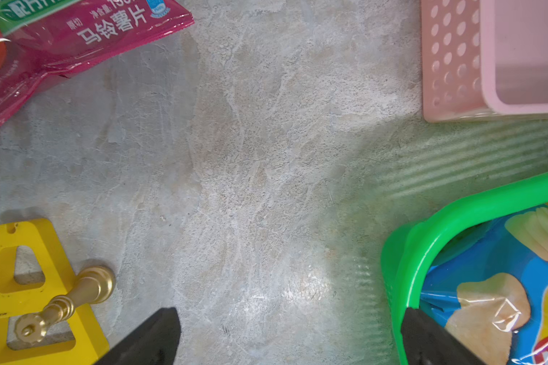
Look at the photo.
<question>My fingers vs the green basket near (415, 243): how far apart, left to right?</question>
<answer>7.4 cm right</answer>
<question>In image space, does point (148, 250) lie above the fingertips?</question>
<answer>yep</answer>
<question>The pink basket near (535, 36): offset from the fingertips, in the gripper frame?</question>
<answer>24.6 cm right, 9.7 cm up and 21.7 cm forward</answer>
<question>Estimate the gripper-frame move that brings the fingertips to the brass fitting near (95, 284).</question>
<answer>16.2 cm left, 7.5 cm down and 7.9 cm forward</answer>
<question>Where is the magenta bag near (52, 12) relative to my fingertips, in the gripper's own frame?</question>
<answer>14.8 cm left, 10.6 cm up and 11.4 cm forward</answer>
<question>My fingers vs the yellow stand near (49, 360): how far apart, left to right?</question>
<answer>19.9 cm left</answer>
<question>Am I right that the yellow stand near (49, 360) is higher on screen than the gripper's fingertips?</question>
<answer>nope</answer>
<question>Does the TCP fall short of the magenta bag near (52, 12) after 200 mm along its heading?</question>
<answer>nope</answer>
